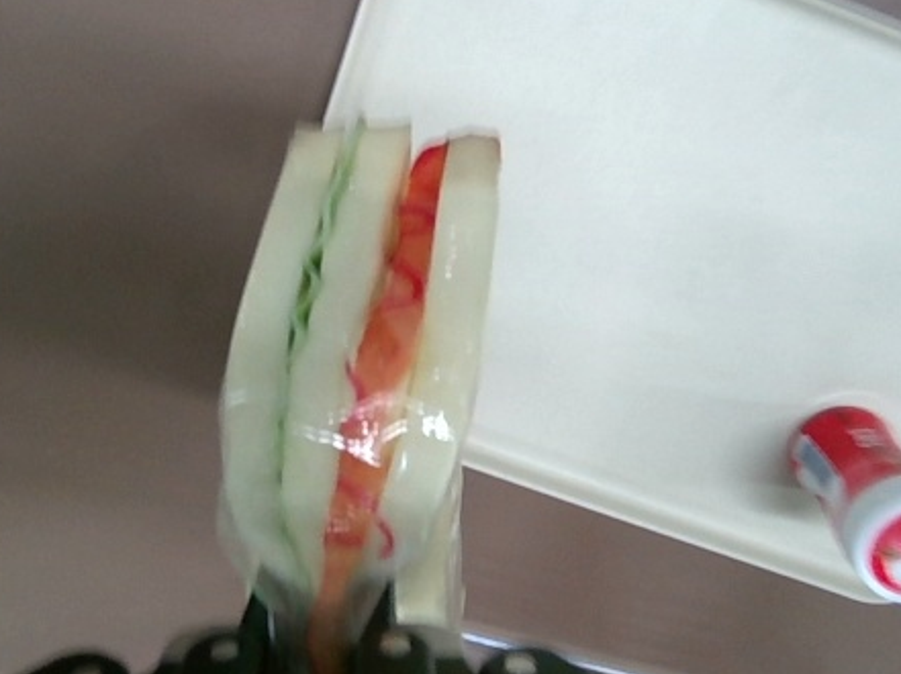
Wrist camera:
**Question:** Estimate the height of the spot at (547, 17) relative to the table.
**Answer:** 0.0 centimetres.

